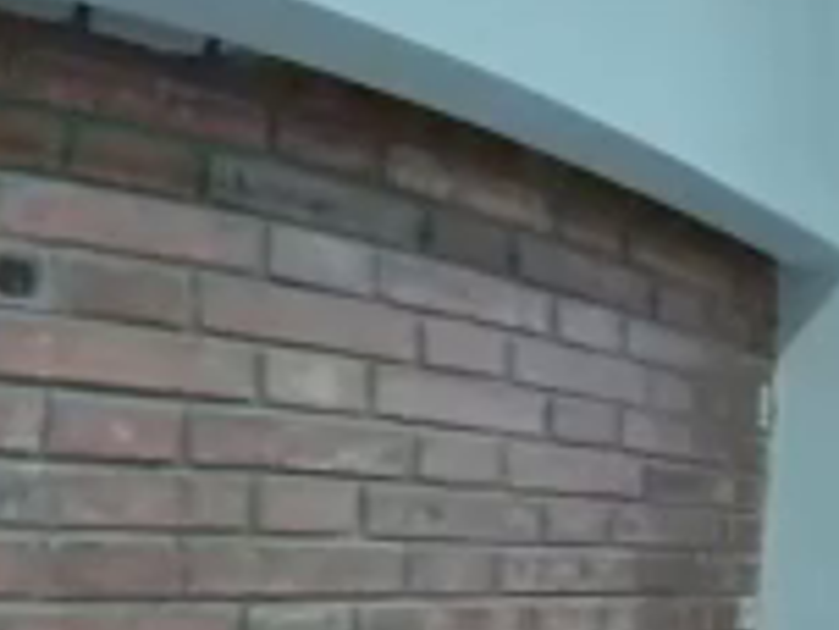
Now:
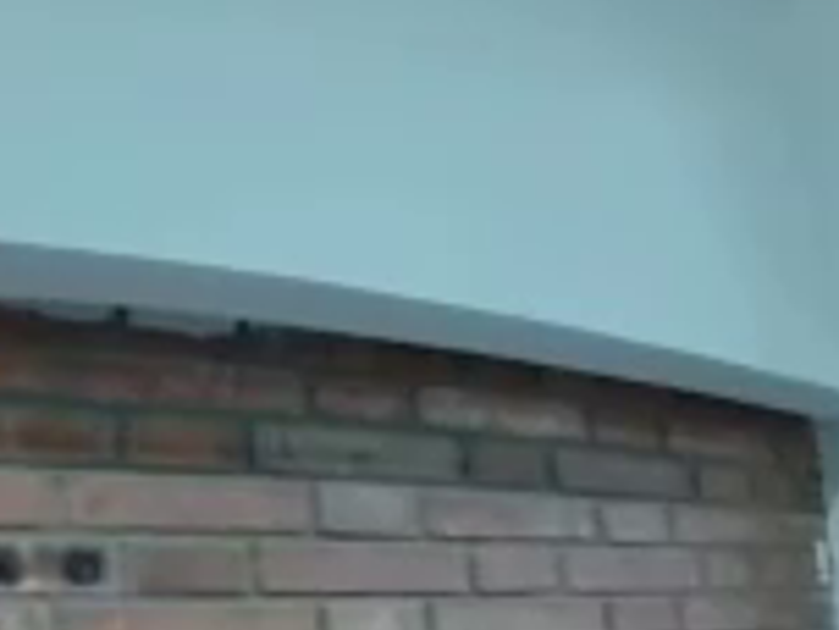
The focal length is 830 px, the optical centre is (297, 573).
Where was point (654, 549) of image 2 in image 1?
[603, 357]
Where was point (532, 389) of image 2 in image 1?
[505, 169]
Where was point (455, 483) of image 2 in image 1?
[413, 250]
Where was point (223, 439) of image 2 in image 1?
[176, 163]
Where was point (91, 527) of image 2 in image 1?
[25, 237]
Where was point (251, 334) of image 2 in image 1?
[219, 57]
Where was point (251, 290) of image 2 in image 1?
[226, 1]
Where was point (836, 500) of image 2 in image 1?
[786, 348]
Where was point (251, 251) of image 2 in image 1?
out of view
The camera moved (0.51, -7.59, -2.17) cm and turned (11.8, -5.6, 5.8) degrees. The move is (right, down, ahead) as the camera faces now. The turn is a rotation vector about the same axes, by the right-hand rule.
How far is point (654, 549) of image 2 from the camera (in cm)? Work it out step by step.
Same point in image 1: (603, 357)
Lens distortion: too large to triangulate
Depth by eye: about 96.0 cm
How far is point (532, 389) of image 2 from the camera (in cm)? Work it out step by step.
Same point in image 1: (505, 169)
Lens distortion: too large to triangulate
Depth by eye: about 91.6 cm
